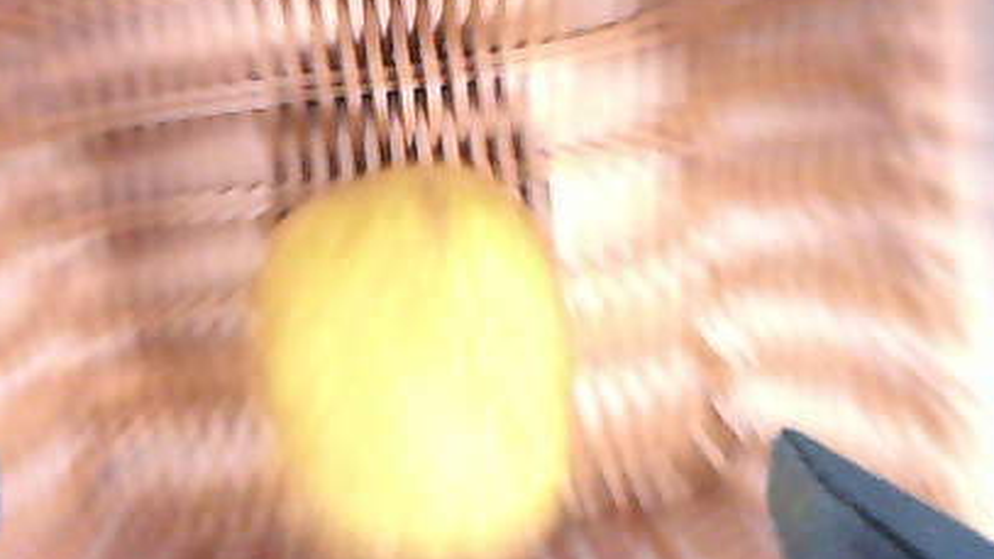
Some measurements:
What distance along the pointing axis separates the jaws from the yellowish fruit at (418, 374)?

About 2.3 inches

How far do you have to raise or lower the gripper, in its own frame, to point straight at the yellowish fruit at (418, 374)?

0.9 inches down

